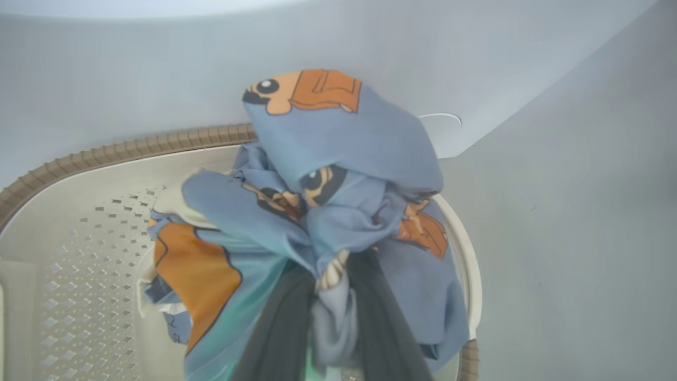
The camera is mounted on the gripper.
Depth reading at the spot at [560, 284] (m)?
Its depth is about 0.329 m.
Which is the more faraway one, the spot at [216, 33] or the basket at pixel [106, 154]?
The basket at pixel [106, 154], by depth.
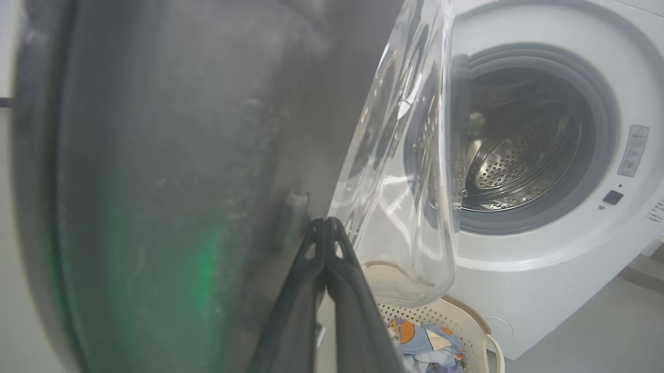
Depth reading at the spot at [609, 332] (m)?
Its depth is about 0.410 m.
Which is the more faraway one, the spot at [528, 291] or the spot at [484, 15]?
The spot at [528, 291], by depth.
